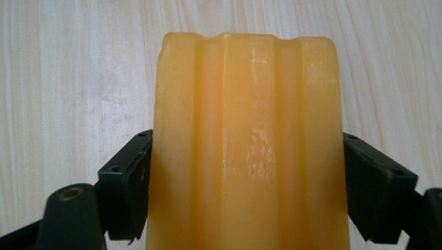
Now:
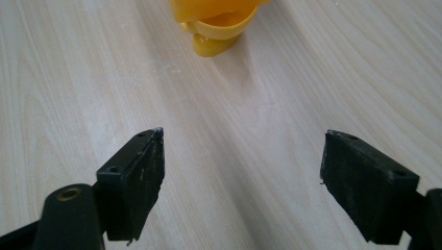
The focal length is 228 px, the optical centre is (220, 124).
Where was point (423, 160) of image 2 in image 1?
out of view
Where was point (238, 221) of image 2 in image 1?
out of view
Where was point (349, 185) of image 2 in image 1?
on the gripper
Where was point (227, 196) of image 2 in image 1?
out of view
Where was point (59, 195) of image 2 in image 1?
on the gripper
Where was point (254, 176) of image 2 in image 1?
out of view
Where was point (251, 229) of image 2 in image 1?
out of view
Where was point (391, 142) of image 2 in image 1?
out of view
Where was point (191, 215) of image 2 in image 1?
out of view
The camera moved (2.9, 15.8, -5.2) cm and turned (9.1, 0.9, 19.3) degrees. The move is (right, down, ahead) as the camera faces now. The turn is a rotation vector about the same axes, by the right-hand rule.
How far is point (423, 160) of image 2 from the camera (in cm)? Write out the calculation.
In image 1: out of view, so can't triangulate
Depth ≈ 17.9 cm
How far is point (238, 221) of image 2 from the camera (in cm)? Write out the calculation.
In image 1: out of view, so can't triangulate
Depth ≈ 16.6 cm
